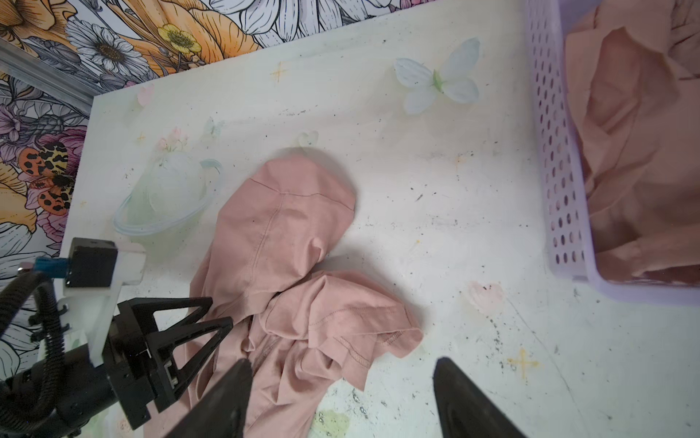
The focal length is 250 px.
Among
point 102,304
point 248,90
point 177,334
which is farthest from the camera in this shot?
point 248,90

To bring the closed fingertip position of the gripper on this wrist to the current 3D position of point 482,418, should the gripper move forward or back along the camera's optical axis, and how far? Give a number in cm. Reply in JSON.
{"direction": "back", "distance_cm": 3.1}

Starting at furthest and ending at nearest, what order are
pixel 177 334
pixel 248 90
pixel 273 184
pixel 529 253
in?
1. pixel 248 90
2. pixel 273 184
3. pixel 529 253
4. pixel 177 334

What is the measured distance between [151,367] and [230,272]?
4.72 inches

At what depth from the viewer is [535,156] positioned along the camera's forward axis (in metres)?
0.264

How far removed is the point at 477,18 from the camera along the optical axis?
0.308 metres

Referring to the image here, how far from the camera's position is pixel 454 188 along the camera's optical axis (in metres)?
0.286

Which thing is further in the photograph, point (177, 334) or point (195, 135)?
point (195, 135)

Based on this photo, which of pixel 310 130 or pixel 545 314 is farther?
pixel 310 130

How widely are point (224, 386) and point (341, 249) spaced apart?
0.810 feet

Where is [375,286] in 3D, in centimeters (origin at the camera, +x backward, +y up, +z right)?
(-28.8, -6.0, 3.7)

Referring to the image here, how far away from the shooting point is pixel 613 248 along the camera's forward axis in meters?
0.209

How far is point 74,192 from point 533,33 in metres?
0.863

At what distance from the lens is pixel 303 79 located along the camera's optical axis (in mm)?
383

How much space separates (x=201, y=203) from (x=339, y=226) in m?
0.258

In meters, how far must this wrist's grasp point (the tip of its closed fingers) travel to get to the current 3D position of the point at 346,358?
0.182

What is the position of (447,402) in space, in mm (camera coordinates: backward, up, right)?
(-80, -52, 34)

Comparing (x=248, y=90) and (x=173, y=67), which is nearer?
(x=248, y=90)

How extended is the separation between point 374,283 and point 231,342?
190 mm

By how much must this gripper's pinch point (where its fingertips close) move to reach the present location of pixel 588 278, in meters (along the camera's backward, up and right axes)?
(-0.073, 0.021, 0.170)

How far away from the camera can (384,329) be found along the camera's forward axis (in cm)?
25.3

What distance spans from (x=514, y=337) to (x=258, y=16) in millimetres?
537

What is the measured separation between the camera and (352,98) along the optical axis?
1.146 feet

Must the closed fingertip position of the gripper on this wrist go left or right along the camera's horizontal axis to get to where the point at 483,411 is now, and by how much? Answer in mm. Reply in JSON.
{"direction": "right", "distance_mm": 39}

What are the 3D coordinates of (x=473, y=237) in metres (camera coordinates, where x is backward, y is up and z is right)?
(-0.272, -0.006, 0.144)

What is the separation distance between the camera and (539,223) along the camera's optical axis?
0.254 m

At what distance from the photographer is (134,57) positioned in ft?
1.586
